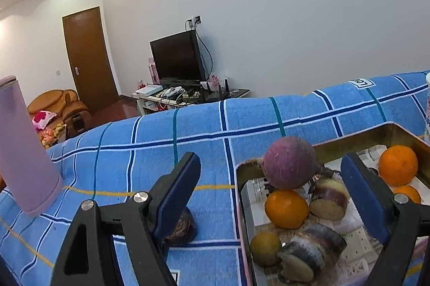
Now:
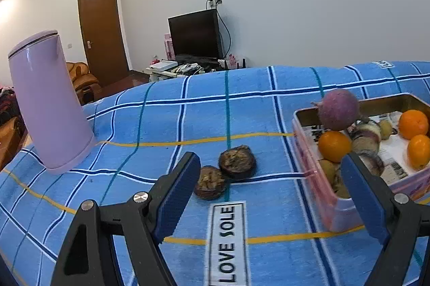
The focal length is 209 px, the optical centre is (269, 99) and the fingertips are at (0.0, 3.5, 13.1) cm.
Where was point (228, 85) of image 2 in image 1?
[176, 127]
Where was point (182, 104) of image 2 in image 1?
[132, 150]
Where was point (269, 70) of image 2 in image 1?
[220, 106]
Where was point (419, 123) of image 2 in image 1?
[404, 165]
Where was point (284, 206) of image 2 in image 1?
[218, 282]
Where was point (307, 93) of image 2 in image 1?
[264, 132]
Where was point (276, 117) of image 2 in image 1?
[227, 165]
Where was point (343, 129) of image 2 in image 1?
[297, 188]
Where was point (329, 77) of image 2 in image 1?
[291, 110]
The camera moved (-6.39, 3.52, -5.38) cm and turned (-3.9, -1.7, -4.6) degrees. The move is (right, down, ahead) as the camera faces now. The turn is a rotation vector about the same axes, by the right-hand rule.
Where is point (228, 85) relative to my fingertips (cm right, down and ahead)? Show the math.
In image 1: (176, 127)
Lens distortion: too large to triangulate
Depth ≈ 35.0 cm
Right of the camera = (x - centre x) × depth / focal length = (228 - 269) × 35.0 / 209 = -6.9 cm
Down from the camera = (y - centre y) × depth / focal length = (85 - 99) × 35.0 / 209 = -2.3 cm
Offset = (right, down, depth) - fingertips = (-6.9, -2.3, 35.0) - (0.0, 3.5, 13.1) = (-6.9, -5.8, 21.9) cm
Between the fingers? no
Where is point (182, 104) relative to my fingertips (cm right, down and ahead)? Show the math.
In image 1: (132, 150)
Lens distortion: too large to triangulate
Depth ≈ 33.0 cm
Right of the camera ≈ -14.7 cm
Down from the camera ≈ 0.9 cm
Offset = (right, down, depth) - fingertips = (-14.7, 0.9, 33.0) - (0.0, 3.5, 13.1) = (-14.7, -2.6, 19.9) cm
Between the fingers? no
